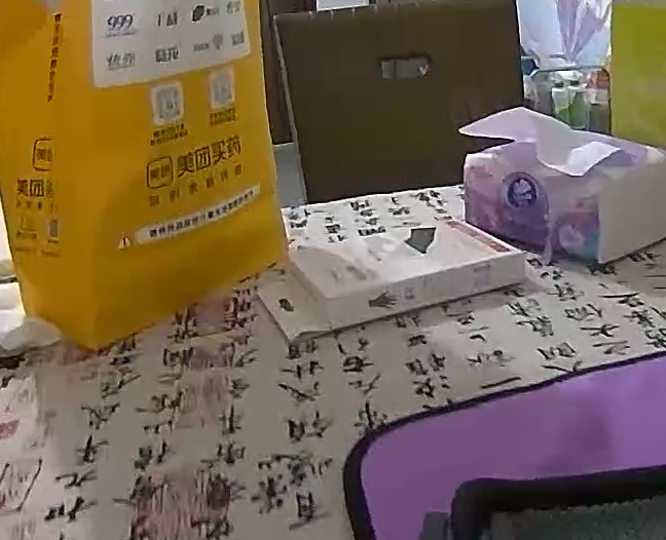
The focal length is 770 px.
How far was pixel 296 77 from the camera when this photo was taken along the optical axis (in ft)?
3.988

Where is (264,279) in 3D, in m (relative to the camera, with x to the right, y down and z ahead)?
(-0.048, 0.006, 0.537)

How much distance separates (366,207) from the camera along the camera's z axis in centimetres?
69.4

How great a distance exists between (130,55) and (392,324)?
22.1 centimetres

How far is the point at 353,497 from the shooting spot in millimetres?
296

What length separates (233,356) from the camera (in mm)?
443

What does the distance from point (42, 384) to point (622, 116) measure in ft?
1.514

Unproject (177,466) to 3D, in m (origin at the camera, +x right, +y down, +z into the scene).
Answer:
(-0.073, 0.088, 0.341)

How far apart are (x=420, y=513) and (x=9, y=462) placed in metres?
0.219

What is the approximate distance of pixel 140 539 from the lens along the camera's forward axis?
0.294 metres

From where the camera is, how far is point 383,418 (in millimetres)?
356

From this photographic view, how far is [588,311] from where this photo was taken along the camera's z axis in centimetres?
43.2

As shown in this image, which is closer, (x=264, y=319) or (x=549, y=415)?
(x=549, y=415)

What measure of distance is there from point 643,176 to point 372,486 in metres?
0.314

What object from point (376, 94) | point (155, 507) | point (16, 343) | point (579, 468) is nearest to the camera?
point (579, 468)

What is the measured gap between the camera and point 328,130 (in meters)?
1.243

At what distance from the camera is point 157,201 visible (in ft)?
1.529

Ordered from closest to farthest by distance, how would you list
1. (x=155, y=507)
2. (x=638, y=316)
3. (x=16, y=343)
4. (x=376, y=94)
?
(x=155, y=507) < (x=638, y=316) < (x=16, y=343) < (x=376, y=94)

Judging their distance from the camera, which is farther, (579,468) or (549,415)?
(549,415)

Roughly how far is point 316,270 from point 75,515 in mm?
225

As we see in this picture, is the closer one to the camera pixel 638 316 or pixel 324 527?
pixel 324 527

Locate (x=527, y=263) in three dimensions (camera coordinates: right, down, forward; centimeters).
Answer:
(13.2, -0.5, 51.3)

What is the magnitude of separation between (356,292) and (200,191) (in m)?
0.125
